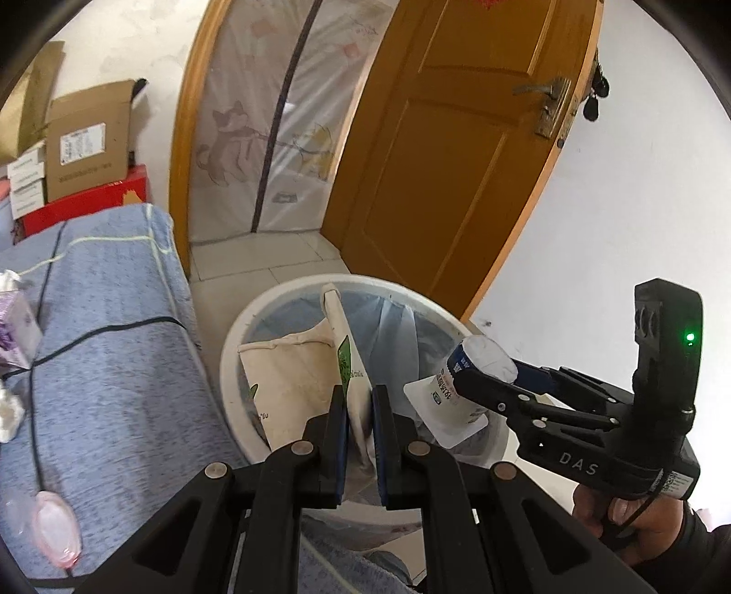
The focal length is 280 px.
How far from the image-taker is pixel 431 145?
75.7 cm

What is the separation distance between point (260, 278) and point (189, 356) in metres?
0.997

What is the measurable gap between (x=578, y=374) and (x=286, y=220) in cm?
144.5

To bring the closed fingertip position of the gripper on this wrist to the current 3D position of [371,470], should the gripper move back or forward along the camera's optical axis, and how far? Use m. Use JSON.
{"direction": "back", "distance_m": 0.029}

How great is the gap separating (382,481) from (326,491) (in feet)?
0.055

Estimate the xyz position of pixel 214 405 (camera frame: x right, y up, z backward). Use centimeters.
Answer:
(-9.5, -5.6, -15.7)

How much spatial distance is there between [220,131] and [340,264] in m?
0.844

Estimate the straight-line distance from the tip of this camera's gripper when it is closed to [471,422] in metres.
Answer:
0.105

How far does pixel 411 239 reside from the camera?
0.901 m

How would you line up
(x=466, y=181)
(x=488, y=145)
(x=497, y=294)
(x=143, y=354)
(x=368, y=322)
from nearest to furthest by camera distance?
(x=143, y=354) < (x=368, y=322) < (x=488, y=145) < (x=466, y=181) < (x=497, y=294)

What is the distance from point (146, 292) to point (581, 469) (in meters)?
0.323

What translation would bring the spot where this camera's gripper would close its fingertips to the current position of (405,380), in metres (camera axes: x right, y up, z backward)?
(0.052, -0.039, -0.200)

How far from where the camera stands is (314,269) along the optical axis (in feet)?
4.125

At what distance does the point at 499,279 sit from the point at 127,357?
1.128 metres

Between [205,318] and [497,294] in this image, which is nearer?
[205,318]

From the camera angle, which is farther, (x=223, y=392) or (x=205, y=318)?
(x=205, y=318)

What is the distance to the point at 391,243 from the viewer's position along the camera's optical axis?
3.290 feet

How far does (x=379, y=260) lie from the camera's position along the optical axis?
1085 mm

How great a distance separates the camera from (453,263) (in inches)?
29.01

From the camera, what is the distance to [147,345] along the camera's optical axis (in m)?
0.160

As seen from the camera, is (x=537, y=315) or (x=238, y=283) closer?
(x=537, y=315)

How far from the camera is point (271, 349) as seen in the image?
0.132 meters

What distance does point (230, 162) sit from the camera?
38.04 inches

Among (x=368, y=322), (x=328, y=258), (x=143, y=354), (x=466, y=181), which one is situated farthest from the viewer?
(x=328, y=258)

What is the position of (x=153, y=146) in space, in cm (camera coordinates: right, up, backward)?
(-61.5, 50.8, -53.5)

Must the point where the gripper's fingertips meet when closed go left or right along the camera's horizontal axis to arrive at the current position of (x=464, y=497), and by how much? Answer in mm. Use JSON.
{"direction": "right", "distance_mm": 24}

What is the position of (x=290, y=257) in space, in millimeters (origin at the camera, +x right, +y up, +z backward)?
(-339, 292, -1274)
